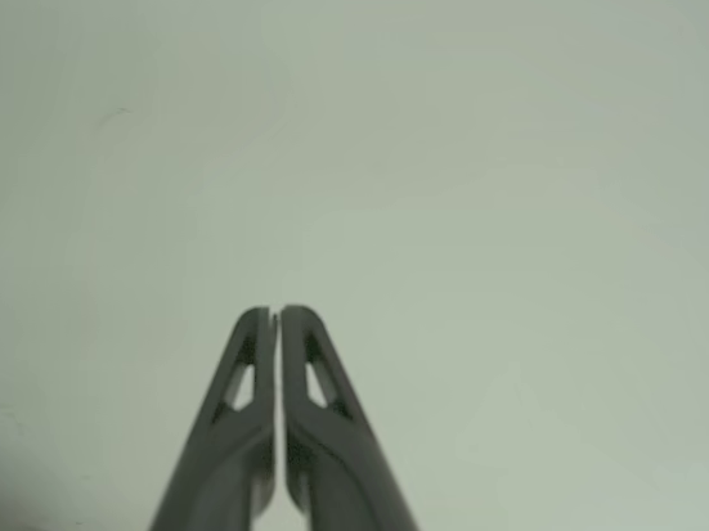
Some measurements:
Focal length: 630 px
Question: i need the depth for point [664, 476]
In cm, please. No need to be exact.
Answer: Around 86 cm.

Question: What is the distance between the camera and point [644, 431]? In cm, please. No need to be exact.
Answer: Roughly 82 cm from the viewpoint.

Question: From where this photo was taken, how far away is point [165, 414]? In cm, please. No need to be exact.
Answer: Somewhere near 72 cm.

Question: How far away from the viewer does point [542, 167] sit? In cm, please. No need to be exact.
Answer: It's 62 cm away.

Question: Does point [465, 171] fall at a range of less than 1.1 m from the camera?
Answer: yes

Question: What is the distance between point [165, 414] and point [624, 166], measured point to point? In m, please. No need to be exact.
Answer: Close to 0.55 m.

